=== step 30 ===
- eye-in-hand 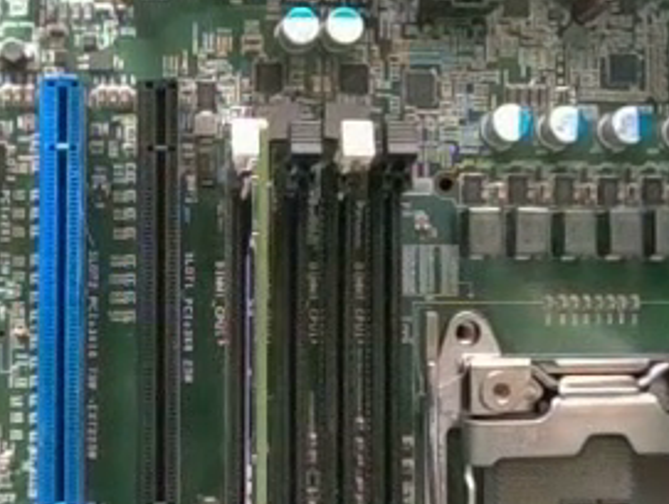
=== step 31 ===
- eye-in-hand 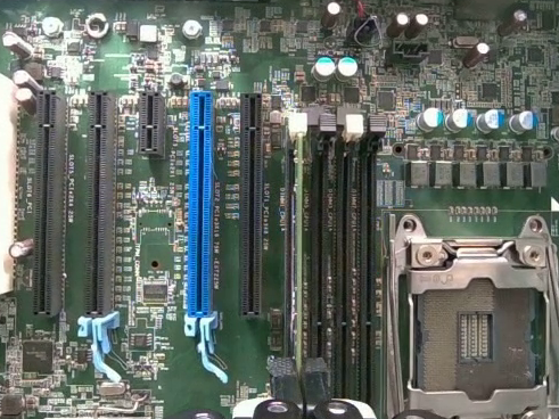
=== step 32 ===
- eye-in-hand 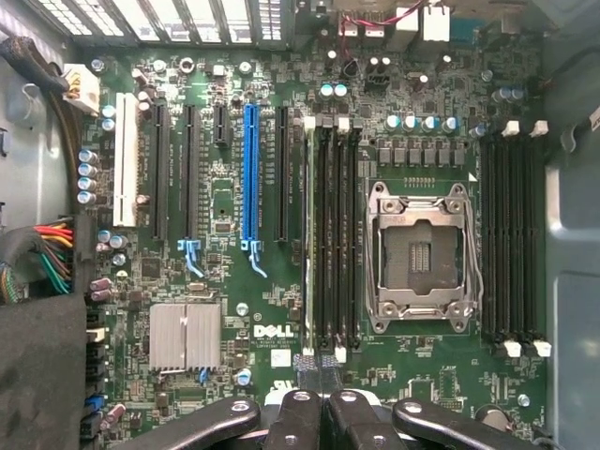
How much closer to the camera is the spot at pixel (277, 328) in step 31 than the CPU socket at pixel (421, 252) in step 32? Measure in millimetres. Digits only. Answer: 65
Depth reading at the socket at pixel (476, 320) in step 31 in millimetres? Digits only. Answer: 191
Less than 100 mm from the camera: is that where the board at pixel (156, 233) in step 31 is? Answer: No.
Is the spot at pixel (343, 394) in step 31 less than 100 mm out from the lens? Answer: No.
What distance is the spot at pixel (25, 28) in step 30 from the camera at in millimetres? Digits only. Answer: 207
